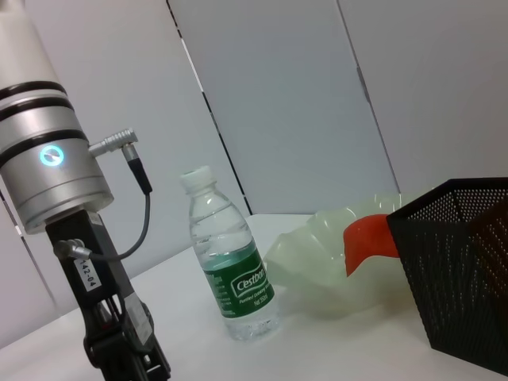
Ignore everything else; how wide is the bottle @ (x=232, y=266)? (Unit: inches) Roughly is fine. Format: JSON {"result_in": 2}
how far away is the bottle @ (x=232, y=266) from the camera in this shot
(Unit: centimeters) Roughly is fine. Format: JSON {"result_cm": 46}
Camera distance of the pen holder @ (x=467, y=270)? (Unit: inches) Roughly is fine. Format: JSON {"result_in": 12}
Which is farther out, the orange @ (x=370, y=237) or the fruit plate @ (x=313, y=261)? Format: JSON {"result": "fruit plate"}
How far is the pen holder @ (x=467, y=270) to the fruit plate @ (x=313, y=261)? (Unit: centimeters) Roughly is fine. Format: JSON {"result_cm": 27}
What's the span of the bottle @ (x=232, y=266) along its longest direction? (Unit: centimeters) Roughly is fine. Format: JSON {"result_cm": 18}
